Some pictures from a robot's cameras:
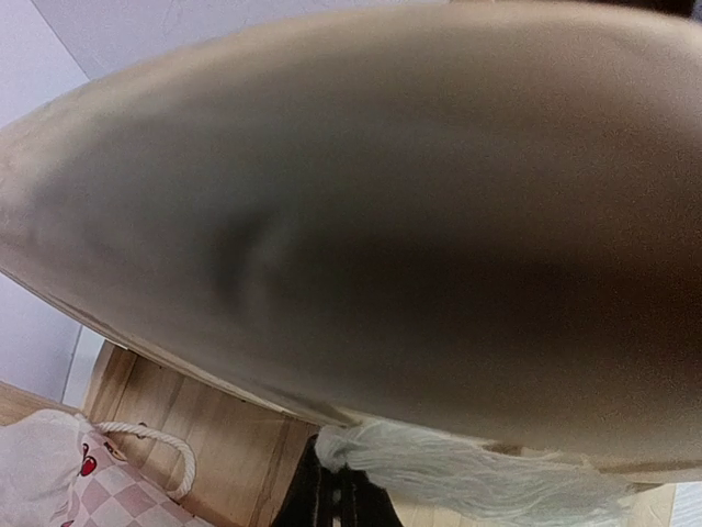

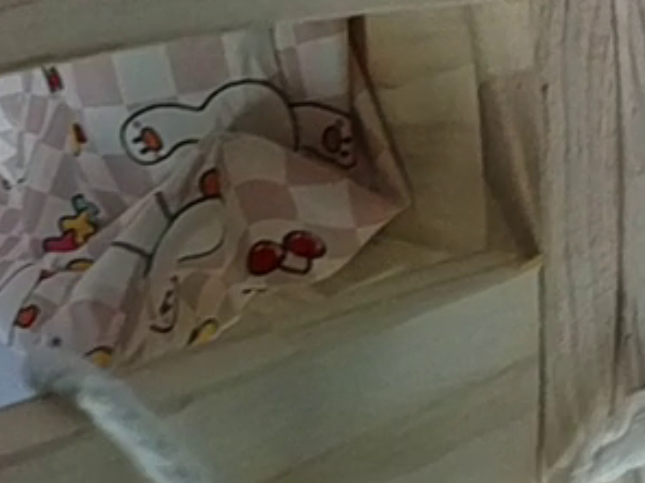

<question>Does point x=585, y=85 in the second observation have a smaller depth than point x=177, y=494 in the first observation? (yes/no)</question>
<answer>yes</answer>
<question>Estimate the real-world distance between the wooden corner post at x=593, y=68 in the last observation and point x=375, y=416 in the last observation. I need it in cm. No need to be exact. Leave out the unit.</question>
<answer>8</answer>
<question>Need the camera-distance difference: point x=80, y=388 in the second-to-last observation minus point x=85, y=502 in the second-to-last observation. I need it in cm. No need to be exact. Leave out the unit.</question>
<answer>26</answer>
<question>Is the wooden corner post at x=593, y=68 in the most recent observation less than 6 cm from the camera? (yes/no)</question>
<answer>no</answer>
